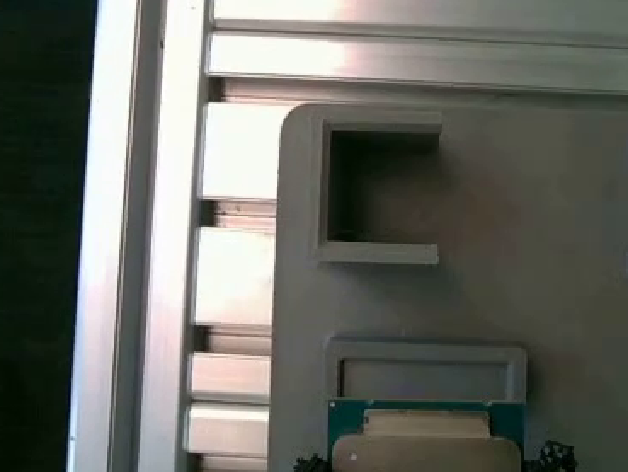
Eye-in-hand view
Of pixel (24, 339) and the grey holder tray at pixel (606, 355), is the latter farther from the camera?
=> No
Of pixel (458, 200) and pixel (67, 401), is the latter farther from the camera?
=> Yes
Of pixel (506, 471) and pixel (102, 225), is the latter farther from the camera?
=> Yes
I'd like the distance from the camera to pixel (176, 244). In centimeters, please.
=> 22.1 cm
Guess how far pixel (422, 227) is from the lens. In centimeters, please.
=> 20.5 cm
Straight-line distance, the grey holder tray at pixel (606, 355) to pixel (67, 401) in centimeters?
=> 103.6 cm
